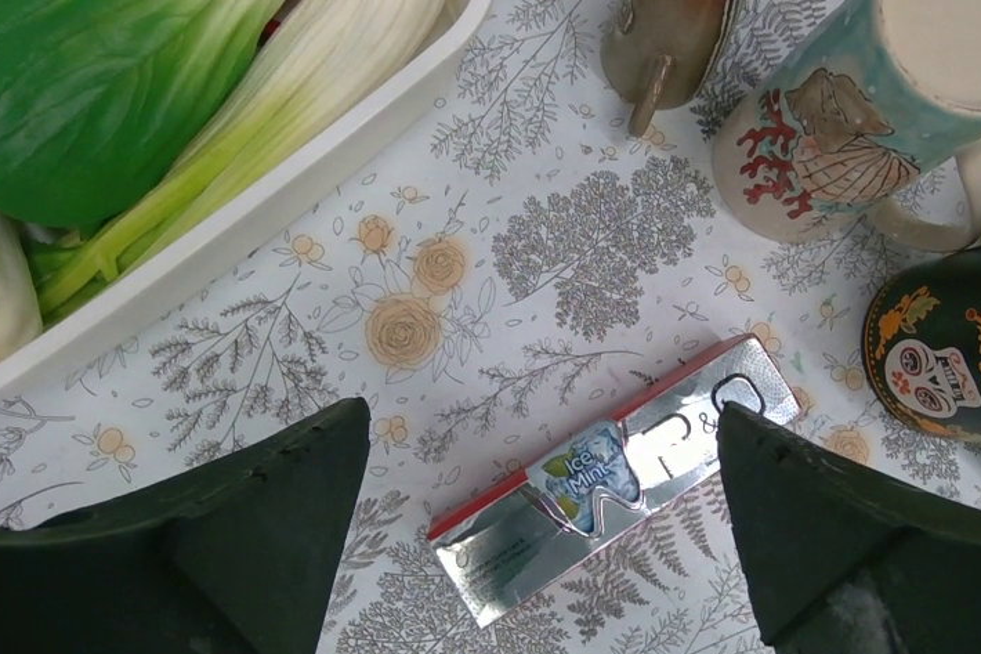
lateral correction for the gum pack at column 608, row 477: Right
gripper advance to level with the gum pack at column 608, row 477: 4.8 centimeters
